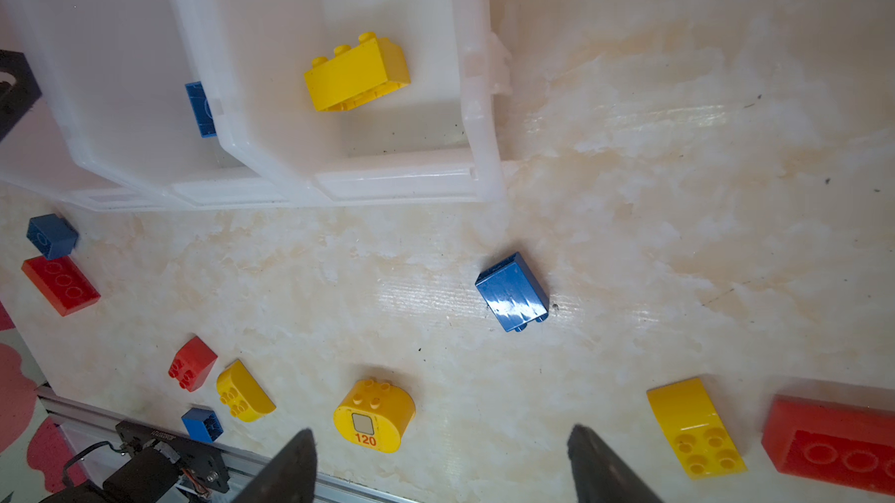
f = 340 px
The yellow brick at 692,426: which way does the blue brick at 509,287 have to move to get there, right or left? right
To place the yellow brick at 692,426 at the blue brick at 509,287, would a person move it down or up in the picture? up
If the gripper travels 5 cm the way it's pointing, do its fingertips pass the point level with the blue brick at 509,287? no
